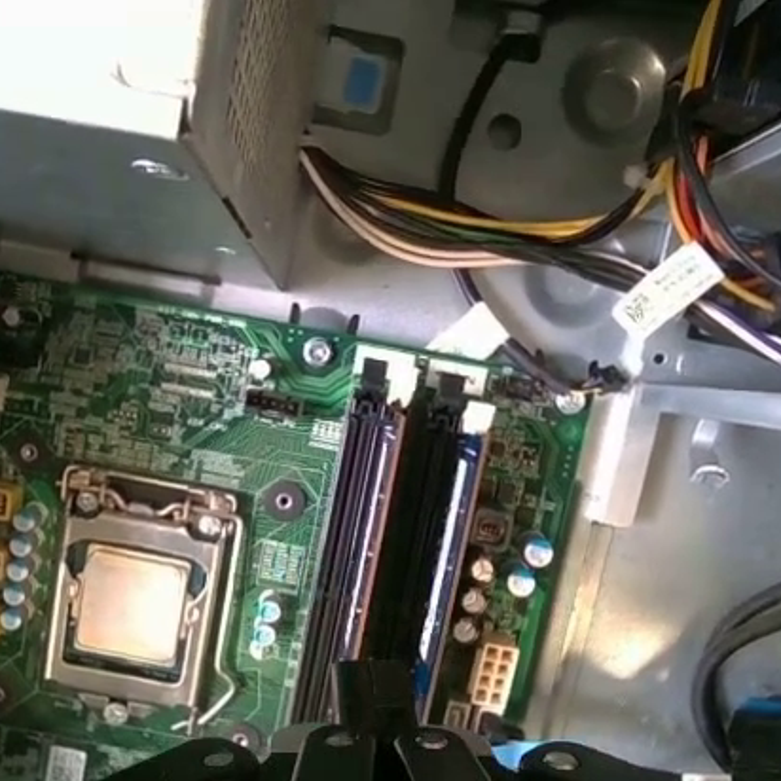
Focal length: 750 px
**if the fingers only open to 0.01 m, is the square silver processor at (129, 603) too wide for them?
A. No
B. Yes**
B

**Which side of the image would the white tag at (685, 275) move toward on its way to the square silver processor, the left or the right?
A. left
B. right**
A

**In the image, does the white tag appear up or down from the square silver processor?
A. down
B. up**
B

